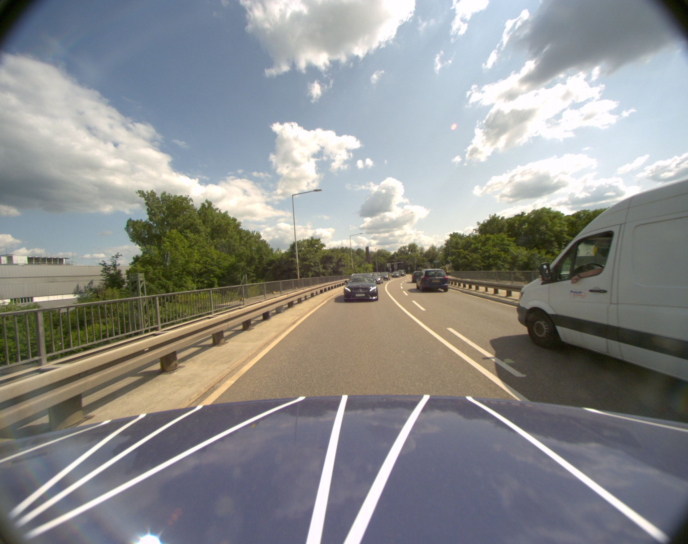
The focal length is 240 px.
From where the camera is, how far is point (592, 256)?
3681 millimetres

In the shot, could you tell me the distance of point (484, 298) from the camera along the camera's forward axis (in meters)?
13.0

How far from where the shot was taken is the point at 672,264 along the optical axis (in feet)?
8.83

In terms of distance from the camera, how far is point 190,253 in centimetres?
4321

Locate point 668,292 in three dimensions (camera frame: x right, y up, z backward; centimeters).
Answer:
(362, -20, -271)

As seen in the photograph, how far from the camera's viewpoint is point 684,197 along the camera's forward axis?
8.86 feet

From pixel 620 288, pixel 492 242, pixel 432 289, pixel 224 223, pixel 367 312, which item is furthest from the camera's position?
pixel 224 223

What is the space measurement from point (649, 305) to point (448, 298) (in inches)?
454

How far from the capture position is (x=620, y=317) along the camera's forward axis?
10.4ft

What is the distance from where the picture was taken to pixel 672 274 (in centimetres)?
269

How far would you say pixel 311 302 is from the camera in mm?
12701

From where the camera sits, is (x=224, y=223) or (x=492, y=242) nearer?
(x=492, y=242)

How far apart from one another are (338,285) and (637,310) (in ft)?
68.6

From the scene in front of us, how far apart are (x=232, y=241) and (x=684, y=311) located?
68.6m

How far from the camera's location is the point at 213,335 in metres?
4.51

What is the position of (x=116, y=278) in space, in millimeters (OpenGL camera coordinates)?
(-59057, -1081, -62482)

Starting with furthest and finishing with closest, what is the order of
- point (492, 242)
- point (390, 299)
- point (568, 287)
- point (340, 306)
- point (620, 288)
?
point (492, 242) → point (390, 299) → point (340, 306) → point (568, 287) → point (620, 288)

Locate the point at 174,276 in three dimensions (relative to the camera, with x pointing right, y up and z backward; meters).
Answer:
(-29.59, -0.31, -41.76)

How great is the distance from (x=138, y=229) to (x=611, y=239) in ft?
254

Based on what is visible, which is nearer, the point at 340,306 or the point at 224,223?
the point at 340,306

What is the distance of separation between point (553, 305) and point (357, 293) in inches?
381

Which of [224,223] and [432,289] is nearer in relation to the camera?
[432,289]

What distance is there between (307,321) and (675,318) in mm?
7695
